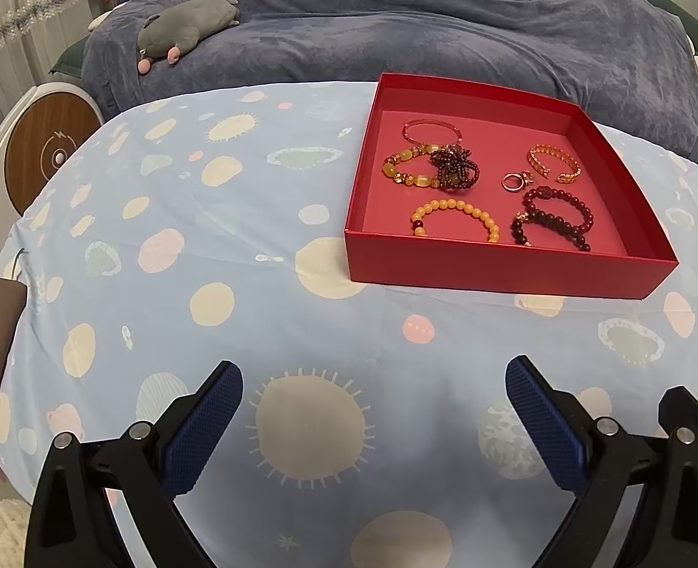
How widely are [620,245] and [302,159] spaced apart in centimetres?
30.7

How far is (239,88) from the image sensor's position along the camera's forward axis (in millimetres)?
419

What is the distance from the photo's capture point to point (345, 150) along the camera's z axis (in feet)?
0.968

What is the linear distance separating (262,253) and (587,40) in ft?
4.234

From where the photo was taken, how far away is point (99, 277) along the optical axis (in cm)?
22.8

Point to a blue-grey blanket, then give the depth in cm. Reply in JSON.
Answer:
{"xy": [422, 18], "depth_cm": 75.1}

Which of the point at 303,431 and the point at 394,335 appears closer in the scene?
the point at 303,431

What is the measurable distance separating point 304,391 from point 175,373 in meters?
0.087

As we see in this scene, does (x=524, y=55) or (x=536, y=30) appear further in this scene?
(x=536, y=30)

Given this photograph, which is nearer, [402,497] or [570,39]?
[402,497]

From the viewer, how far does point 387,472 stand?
0.484 feet

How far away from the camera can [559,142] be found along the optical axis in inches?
11.77

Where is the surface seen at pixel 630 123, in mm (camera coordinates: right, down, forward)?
(823, -464, 590)

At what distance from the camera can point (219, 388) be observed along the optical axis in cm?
8.8

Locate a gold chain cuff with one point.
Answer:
(554, 163)

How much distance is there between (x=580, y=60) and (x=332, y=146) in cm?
96.7

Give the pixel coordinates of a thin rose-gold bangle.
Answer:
[430,128]

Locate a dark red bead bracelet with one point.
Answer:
(554, 218)

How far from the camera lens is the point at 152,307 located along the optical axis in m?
0.210

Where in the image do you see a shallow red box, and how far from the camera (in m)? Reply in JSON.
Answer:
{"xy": [502, 271], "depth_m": 0.179}

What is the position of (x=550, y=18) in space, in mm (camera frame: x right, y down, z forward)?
(699, -937, 681)

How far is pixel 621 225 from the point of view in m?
0.212

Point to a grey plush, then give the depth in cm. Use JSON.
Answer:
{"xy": [186, 28], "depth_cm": 69.9}
